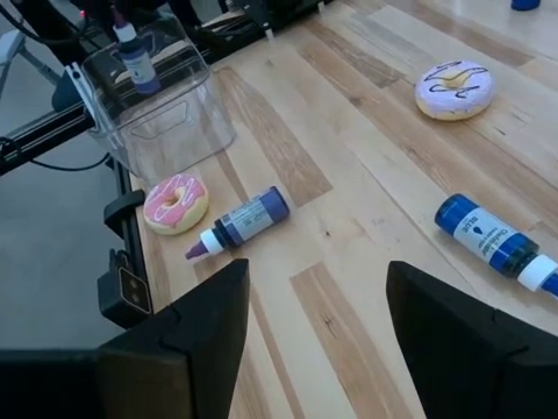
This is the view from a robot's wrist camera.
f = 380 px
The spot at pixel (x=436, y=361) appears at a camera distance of 3.1 inches.
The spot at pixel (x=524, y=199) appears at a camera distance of 13.5 inches.
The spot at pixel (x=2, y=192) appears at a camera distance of 98.8 inches.
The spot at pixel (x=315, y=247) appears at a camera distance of 15.0 inches.
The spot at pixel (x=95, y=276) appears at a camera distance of 68.7 inches.
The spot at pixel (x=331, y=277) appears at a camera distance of 14.0 inches.
